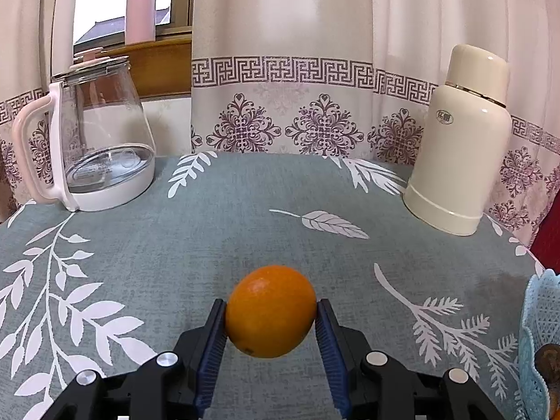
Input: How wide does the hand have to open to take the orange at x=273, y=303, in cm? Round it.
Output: It measures about 4cm.
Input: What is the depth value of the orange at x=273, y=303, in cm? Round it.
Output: It's 11cm away.
